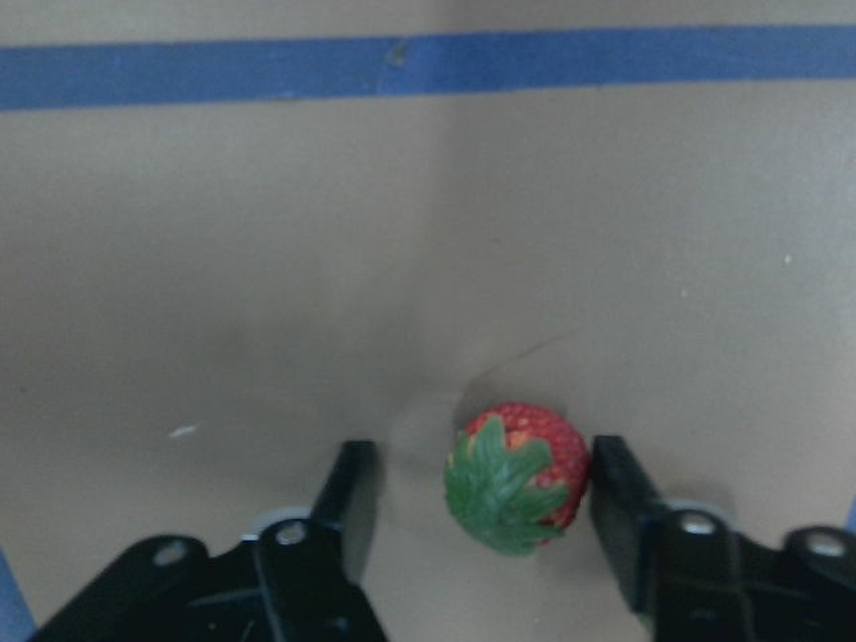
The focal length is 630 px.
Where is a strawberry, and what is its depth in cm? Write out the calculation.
Pixel: (518, 462)
Edge pixels: (480, 541), (554, 412)
Apparent span = sqrt((554 - 480)^2 + (541 - 412)^2) = 149 px
Actual span: about 3.1 cm
Depth = focal length * actual span / apparent span = 630 * 3.1 / 149 = 13.1 cm
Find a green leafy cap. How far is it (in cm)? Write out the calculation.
Pixel: (495, 500)
Edge pixels: (449, 456), (551, 513)
Apparent span = sqrt((551 - 449)^2 + (513 - 456)^2) = 117 px
Actual span: about 2.5 cm
Depth = focal length * actual span / apparent span = 630 * 2.5 / 117 = 13.5 cm
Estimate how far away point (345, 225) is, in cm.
12.2
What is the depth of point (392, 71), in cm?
11.0
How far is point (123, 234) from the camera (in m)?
0.116
